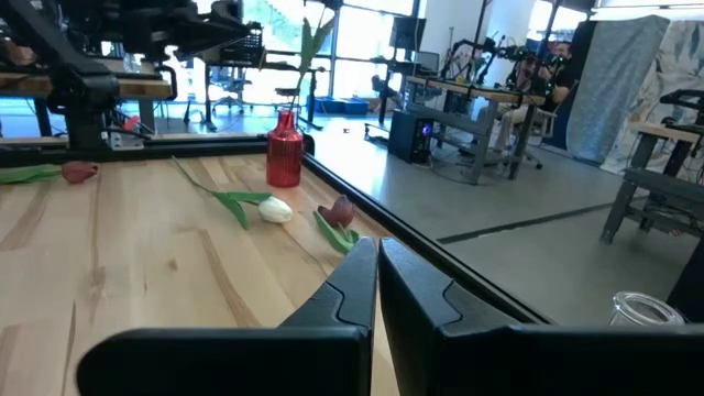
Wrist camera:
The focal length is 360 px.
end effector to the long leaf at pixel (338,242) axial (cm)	29.6
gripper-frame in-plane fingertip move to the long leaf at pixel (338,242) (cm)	2.5 left, 15.4 down
